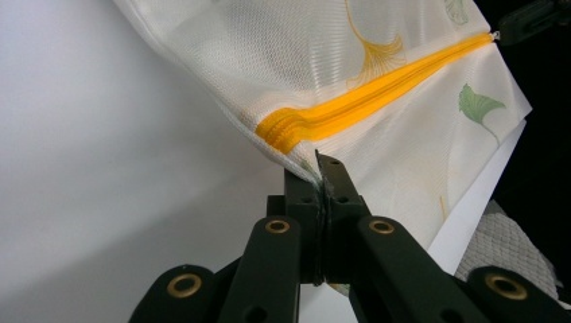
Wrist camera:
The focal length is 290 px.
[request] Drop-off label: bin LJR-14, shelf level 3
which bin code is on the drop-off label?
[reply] The bin code is LJR-14.
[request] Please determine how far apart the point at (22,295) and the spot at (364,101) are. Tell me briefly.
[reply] That's roughly 18.6 centimeters.
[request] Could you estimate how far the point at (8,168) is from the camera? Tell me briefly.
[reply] About 10.0 centimeters.
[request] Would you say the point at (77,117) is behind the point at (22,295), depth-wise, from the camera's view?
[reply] yes
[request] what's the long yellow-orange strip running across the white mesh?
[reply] It's a zipper on the mesh fabric.
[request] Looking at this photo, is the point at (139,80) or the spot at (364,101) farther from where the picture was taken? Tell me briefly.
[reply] The spot at (364,101) is more distant.
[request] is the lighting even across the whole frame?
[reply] No, the left side is bright while the right edge is very dark.
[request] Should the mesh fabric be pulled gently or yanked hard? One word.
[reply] Gently
